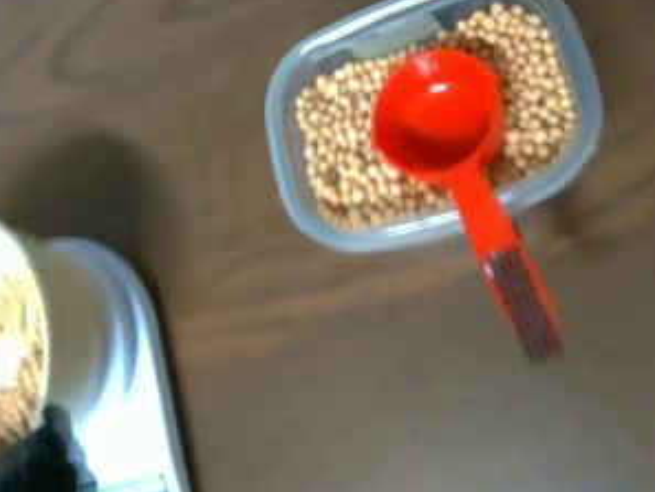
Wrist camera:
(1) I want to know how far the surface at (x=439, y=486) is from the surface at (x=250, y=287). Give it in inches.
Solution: They're about 6.3 inches apart.
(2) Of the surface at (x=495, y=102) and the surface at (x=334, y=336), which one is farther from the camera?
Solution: The surface at (x=334, y=336).
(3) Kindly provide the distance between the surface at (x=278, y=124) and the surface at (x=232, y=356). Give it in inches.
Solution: My estimate is 6.2 inches.
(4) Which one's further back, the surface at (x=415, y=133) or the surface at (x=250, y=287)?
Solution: That's the surface at (x=250, y=287).
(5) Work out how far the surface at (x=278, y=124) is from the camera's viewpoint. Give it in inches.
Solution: I'd estimate 14.6 inches.
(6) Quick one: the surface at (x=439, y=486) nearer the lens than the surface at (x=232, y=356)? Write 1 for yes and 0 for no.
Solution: 1
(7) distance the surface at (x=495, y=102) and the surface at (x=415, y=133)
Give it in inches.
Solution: I'd say 1.7 inches.
